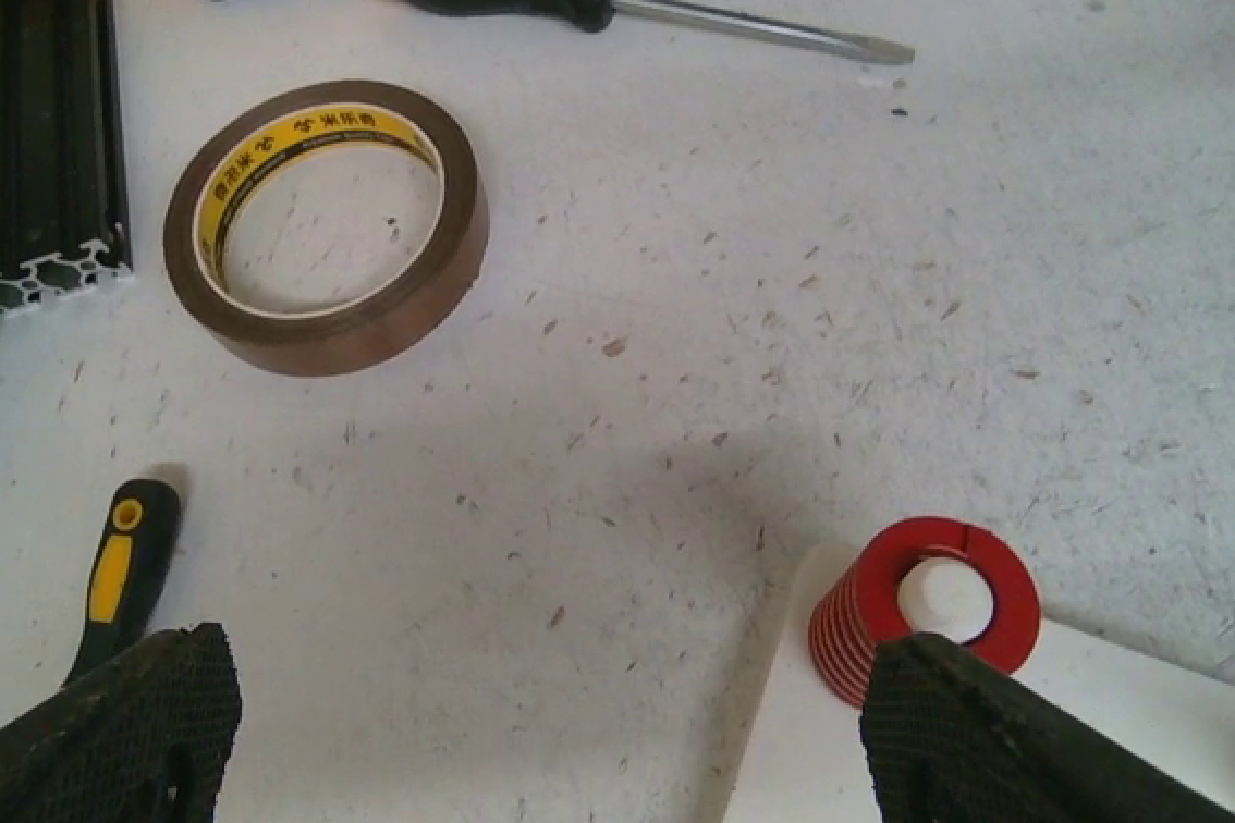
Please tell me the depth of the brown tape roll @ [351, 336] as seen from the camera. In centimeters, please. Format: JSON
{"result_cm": 23.9}
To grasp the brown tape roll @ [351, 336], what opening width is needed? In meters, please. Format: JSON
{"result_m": 0.097}
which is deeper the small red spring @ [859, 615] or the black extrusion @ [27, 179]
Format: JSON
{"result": "black extrusion"}
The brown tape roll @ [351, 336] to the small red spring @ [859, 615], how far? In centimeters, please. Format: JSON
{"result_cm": 15.2}
